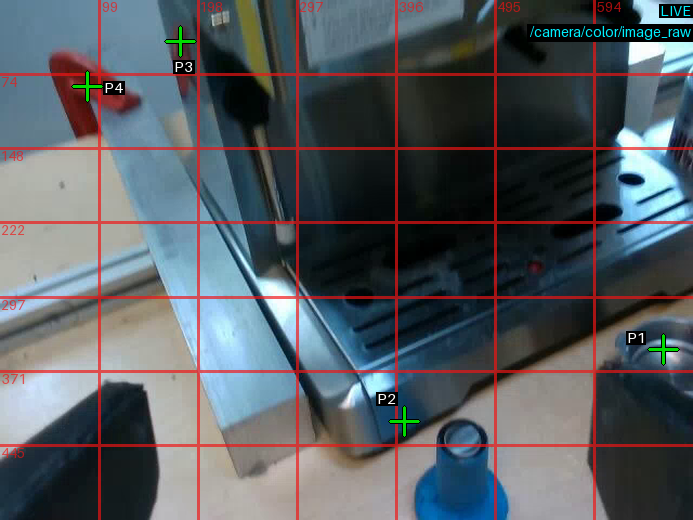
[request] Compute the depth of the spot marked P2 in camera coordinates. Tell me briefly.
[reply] Roughly 38.5 cm from the viewpoint.
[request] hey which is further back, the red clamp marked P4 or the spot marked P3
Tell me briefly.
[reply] The red clamp marked P4 is the farther one.
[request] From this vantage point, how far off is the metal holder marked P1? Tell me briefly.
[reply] The depth is 40.8 cm.
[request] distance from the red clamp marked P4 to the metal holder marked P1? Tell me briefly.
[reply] It comes to 56.2 cm.
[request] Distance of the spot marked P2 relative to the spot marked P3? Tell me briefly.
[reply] 26.8 cm or so.
